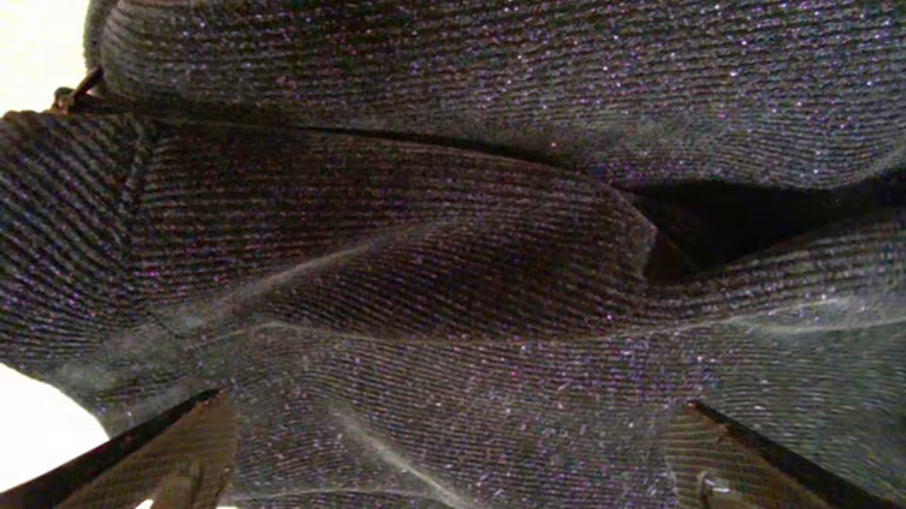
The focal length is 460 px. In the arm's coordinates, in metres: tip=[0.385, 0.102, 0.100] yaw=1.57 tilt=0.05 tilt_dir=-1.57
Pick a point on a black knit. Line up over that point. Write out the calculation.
Black knit: pixel (453, 255)
Where the gripper would land: (459, 327)
Offset right in the image ≈ -0.002 m
Offset up in the image ≈ 0.022 m
Image right, in the arm's axes = (cos(yaw), sin(yaw)) = (cos(1.57), sin(1.57)) = (0.001, 1.000)
Image up, in the arm's axes = (-sin(yaw), cos(yaw)) = (-1.000, 0.001)
Move = offset right × image right + offset up × image up = -0.002 × (0.001, 1.000) + 0.022 × (-1.000, 0.001) = (-0.022, -0.002) m
Goal = tip + move = (0.385, 0.102) + (-0.022, -0.002) = (0.363, 0.100) m
Distance to move = √((-0.022)² + (-0.002)²) = 0.022 m
Already lined up (within 0.02 m)? 0.022 ≥ 0.02, so no
